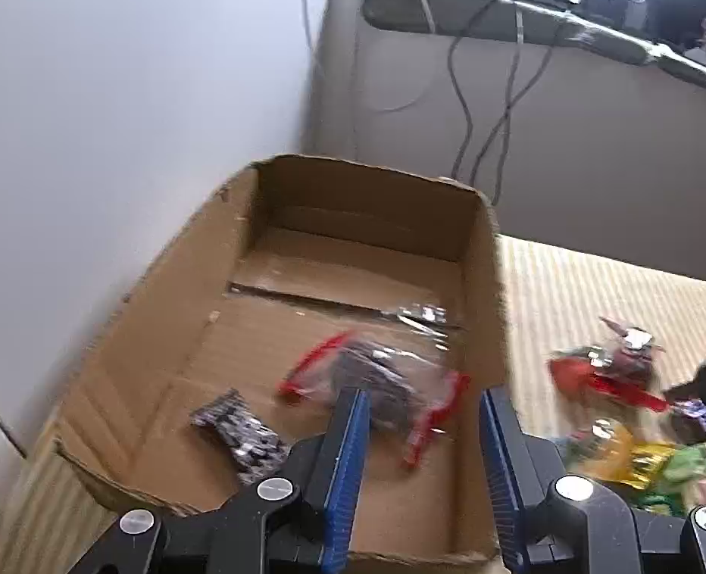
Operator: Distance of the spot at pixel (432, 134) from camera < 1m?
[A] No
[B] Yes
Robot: B
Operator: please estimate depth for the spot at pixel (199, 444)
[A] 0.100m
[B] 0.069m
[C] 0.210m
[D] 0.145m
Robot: C
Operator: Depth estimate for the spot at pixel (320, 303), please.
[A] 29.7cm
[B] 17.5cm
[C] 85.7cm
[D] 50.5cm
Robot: A
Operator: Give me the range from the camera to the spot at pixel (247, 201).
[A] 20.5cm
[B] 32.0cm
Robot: B
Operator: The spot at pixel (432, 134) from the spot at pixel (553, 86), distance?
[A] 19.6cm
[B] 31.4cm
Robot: A
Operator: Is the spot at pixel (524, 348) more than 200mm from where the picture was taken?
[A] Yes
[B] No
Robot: A
